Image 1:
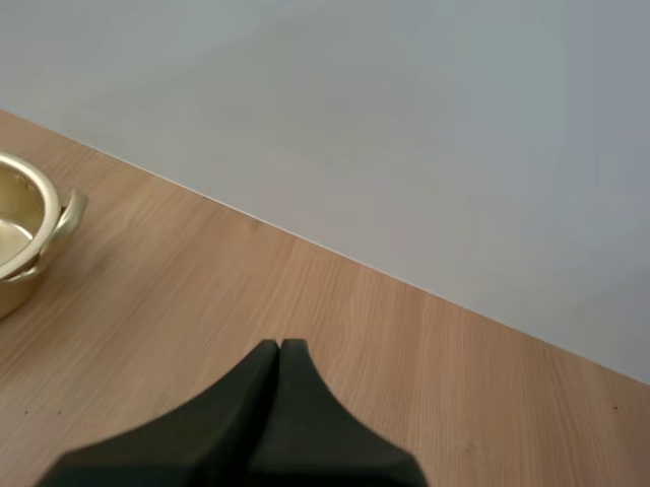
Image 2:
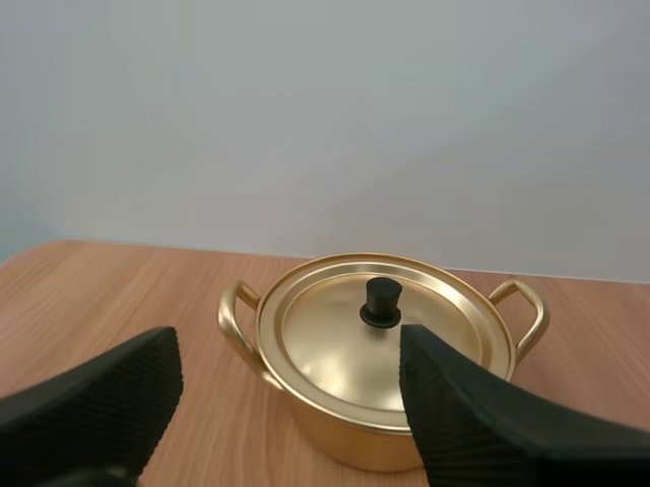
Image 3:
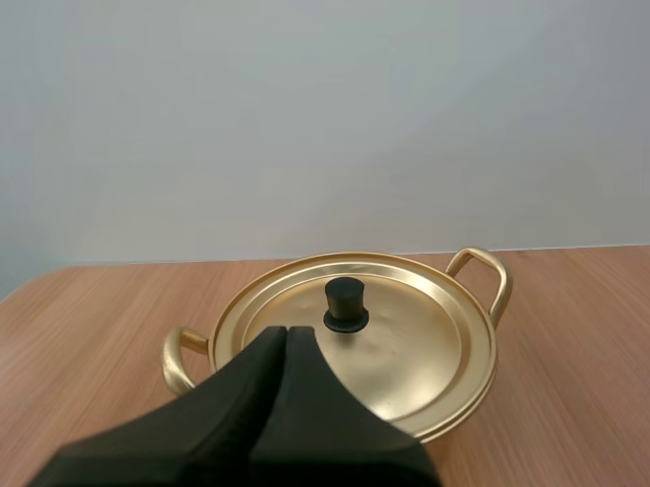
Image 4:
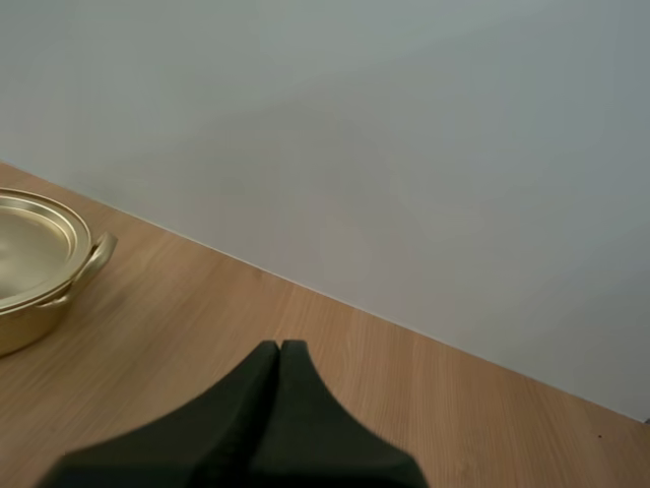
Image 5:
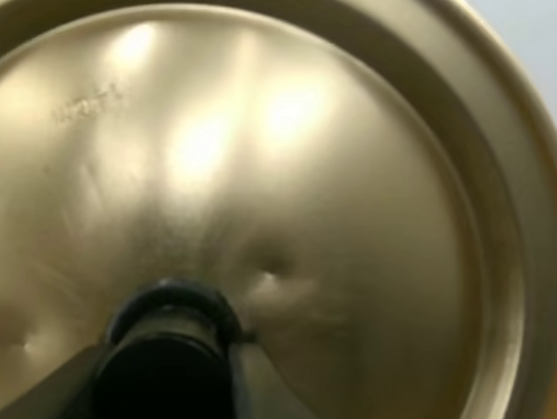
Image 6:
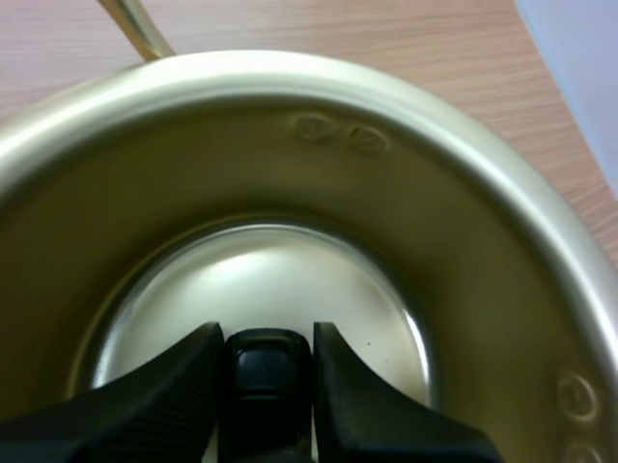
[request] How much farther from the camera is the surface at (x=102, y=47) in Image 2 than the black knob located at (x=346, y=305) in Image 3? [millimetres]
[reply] 125 mm
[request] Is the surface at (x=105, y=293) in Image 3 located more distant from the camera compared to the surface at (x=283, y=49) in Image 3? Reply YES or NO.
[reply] YES
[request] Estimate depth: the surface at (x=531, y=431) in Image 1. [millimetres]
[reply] 383 mm
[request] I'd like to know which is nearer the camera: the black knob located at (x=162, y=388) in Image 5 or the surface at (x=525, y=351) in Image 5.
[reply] the black knob located at (x=162, y=388) in Image 5
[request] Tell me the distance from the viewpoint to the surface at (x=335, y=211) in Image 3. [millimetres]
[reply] 419 mm
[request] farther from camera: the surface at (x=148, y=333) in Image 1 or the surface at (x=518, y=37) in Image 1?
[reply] the surface at (x=148, y=333) in Image 1
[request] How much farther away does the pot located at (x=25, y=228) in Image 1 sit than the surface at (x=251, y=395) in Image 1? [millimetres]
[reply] 260 mm
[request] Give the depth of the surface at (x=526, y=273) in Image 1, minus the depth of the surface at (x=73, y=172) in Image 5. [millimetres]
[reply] 266 mm
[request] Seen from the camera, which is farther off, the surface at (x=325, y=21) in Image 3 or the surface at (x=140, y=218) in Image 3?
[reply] the surface at (x=140, y=218) in Image 3
